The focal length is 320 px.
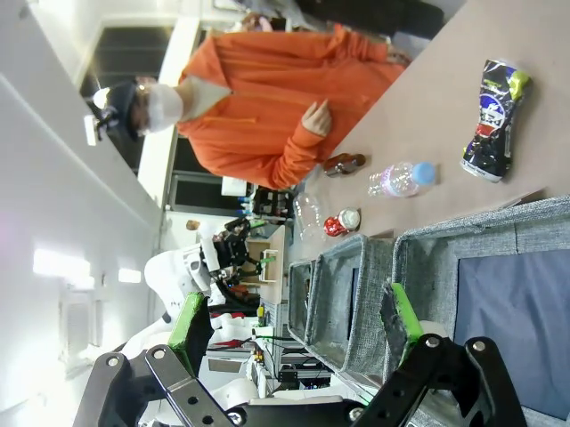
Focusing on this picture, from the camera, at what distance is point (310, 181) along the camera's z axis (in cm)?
119.0

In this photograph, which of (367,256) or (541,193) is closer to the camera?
(541,193)

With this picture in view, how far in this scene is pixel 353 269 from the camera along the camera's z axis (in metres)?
0.709

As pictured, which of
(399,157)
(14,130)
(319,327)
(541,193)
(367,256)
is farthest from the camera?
(14,130)

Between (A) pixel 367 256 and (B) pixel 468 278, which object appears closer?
(B) pixel 468 278

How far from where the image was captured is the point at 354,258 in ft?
2.277

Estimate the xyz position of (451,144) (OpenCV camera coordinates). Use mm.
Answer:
(237, -107, 414)

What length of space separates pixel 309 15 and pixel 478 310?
1.255 metres

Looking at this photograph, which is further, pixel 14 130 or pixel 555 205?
pixel 14 130

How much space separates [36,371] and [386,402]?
2.703 meters

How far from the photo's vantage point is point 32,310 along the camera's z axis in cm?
177.6

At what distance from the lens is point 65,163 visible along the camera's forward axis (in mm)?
2257

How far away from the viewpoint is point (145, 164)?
4.974 metres

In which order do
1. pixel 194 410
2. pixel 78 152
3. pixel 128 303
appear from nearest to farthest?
pixel 194 410, pixel 78 152, pixel 128 303

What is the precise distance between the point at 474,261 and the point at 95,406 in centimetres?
39.5

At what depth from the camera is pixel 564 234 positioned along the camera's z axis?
0.711 ft

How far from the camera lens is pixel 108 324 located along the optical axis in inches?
123.44

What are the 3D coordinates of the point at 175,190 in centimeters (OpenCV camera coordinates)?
(-193.3, -50.4, 546.6)

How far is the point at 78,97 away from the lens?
7.387ft

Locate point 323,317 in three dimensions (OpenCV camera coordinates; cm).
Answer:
(8.7, 22.3, 71.8)

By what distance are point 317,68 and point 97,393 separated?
90.8cm

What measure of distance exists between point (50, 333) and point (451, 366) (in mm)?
2833

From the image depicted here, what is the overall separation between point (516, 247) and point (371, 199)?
16.06 inches
